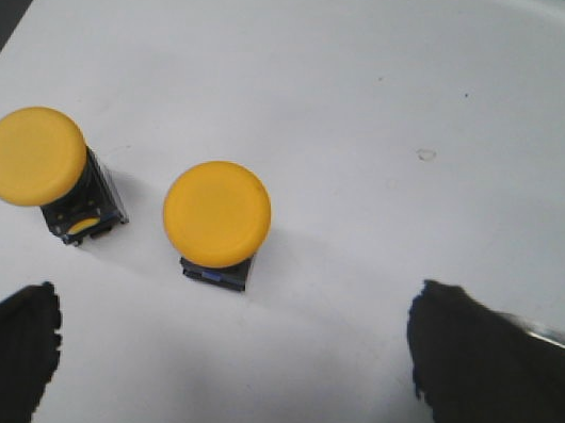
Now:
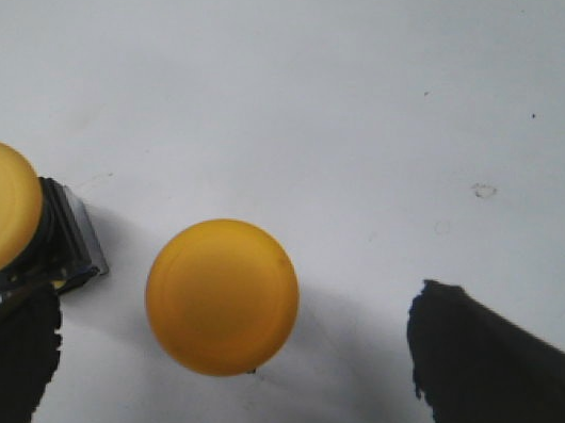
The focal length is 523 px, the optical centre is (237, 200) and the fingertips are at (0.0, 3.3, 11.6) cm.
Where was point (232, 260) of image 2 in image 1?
[223, 187]
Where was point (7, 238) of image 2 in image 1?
[63, 176]
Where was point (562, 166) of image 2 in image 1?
[488, 136]
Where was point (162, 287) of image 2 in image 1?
[174, 206]
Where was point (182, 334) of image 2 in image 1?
[189, 237]
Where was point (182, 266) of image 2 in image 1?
[188, 192]
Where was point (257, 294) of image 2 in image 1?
[241, 209]
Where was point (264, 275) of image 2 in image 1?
[246, 197]
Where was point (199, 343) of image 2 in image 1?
[201, 243]
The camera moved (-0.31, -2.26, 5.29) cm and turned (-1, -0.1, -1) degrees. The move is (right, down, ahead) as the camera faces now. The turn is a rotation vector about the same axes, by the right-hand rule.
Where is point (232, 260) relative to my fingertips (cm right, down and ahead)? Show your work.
Match in image 1: (223, 187)
Lens distortion: small
Corrected for the turn = (223, 187) rotated by (1, 0.1, 1) degrees = (224, 178)
Parallax in y = 178 - 260 = -82 px
Pixels from centre = 178 - 200 = -22 px
Depth = (focal length × move down - pixels from centre × move ahead) / parallax = (523 × (-2.26) - (-22) × 5.29) / (-82) = (-1181.98 - (-116.38)) / (-82) = -1065.6 / (-82) = 13.0 cm
Right of the camera = (x - centre x) × depth / focal length = (232 - 237) × 13.0 / 523 = -0.1 cm
Down from the camera = (y - centre y) × depth / focal length = (260 - 200) × 13.0 / 523 = 1.5 cm
From the fingertips = (right, down, depth) - fingertips = (-0.1, 1.5, 13.0) - (0.0, 3.3, 11.6) = (-0.1, -1.8, 1.4) cm
Between the fingers? no
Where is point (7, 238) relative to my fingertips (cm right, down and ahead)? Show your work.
Match in image 1: (63, 176)
Lens distortion: small
Corrected for the turn = (63, 176) rotated by (1, 0.1, 1) degrees = (64, 164)
Parallax in y = 164 - 238 = -74 px
Pixels from centre = 164 - 200 = -36 px
Depth = (focal length × move down - pixels from centre × move ahead) / parallax = (523 × (-2.26) - (-36) × 5.29) / (-74) = (-1181.98 - (-190.44)) / (-74) = -991.54 / (-74) = 13.4 cm
Right of the camera = (x - centre x) × depth / focal length = (7 - 237) × 13.4 / 523 = -5.9 cm
Down from the camera = (y - centre y) × depth / focal length = (238 - 200) × 13.4 / 523 = 1.0 cm
From the fingertips = (right, down, depth) - fingertips = (-5.9, 1.0, 13.4) - (0.0, 3.3, 11.6) = (-5.9, -2.3, 1.8) cm
Between the fingers? no
